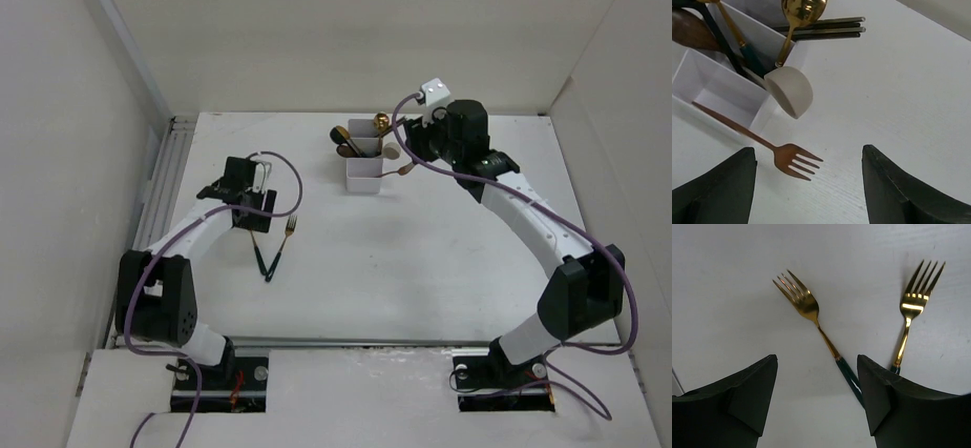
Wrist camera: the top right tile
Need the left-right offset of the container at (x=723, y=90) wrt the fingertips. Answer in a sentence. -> For the fingers to line up with the container at (x=723, y=90), the hand should shift 0.109 meters left.
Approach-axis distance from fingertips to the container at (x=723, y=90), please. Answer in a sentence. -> Along where the gripper points, the separation between its tips and the container at (x=723, y=90) is 0.183 meters.
